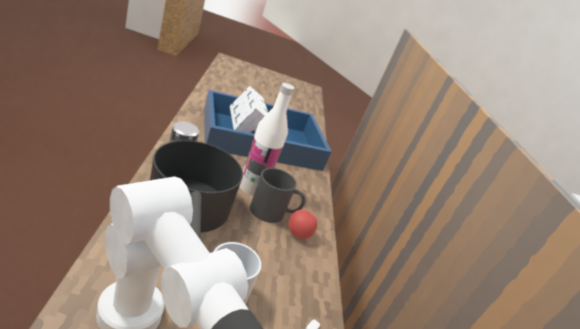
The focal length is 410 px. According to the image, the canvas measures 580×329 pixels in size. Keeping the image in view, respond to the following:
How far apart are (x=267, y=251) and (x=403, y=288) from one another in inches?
18.44

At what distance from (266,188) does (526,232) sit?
538mm

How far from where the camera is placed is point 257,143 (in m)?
1.01

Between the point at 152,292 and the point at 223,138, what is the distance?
0.61 meters

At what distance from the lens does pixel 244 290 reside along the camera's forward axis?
53.5 cm

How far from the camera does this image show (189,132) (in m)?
1.00

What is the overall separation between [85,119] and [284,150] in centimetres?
148.5

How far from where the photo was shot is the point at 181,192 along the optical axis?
1.844 feet

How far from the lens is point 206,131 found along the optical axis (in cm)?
123.0

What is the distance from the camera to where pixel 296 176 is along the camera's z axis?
1.23 m

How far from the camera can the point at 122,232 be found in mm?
540

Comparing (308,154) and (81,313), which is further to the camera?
(308,154)

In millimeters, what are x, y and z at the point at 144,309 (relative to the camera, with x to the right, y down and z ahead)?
(-231, 231, 646)

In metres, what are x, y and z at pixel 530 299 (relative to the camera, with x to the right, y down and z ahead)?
(0.419, 0.234, 0.719)

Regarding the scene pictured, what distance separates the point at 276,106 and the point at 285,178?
0.597ft

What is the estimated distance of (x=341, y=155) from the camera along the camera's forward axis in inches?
114.00

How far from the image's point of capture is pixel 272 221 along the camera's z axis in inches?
39.66

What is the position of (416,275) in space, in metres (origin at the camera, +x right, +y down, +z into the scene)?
(0.342, 0.299, 1.116)

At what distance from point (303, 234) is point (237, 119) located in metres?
0.46
